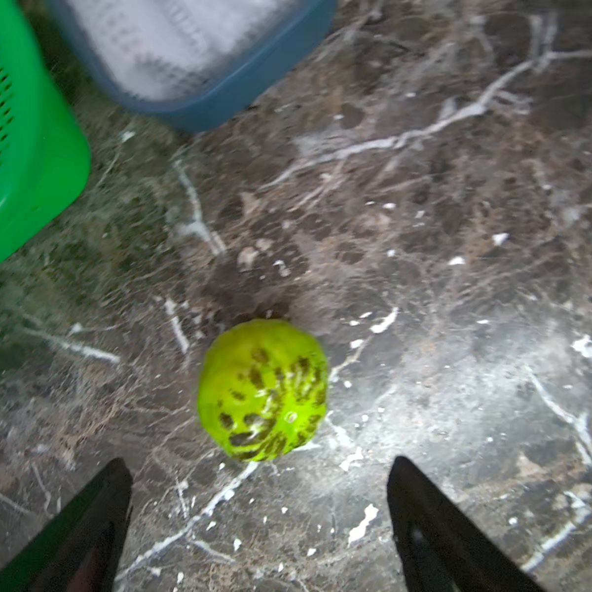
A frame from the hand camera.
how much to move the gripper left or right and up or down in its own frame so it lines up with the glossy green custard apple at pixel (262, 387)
Right: 0.3 centimetres and down: 2.4 centimetres.
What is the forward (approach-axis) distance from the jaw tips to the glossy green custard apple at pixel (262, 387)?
~6.0 centimetres.
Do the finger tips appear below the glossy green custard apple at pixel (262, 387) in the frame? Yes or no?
Yes.
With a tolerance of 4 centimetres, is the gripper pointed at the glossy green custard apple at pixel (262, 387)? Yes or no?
Yes.
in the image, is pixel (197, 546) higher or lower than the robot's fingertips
Lower.
